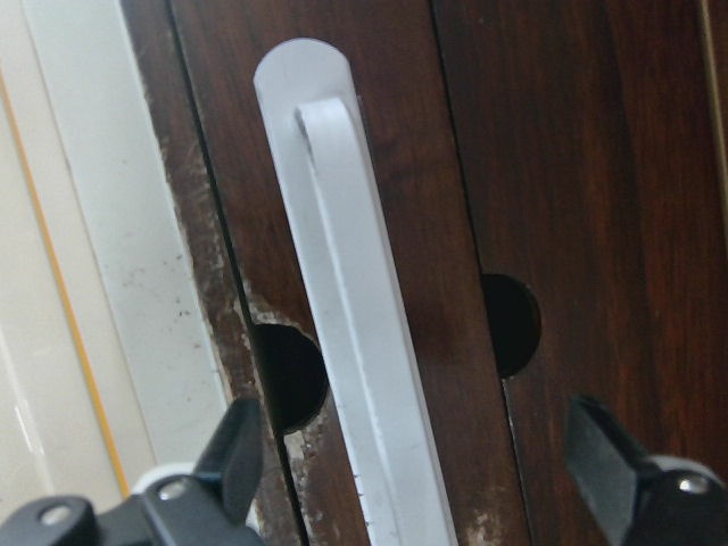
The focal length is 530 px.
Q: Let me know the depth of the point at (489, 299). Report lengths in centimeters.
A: 18.9
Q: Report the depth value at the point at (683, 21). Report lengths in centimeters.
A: 18.8
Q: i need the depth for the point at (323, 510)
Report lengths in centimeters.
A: 18.4
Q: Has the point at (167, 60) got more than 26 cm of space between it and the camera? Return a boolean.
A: False
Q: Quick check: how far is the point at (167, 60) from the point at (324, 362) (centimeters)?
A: 10.6
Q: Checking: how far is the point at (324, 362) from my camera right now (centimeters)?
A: 17.8
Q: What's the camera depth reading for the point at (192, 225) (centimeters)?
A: 16.7
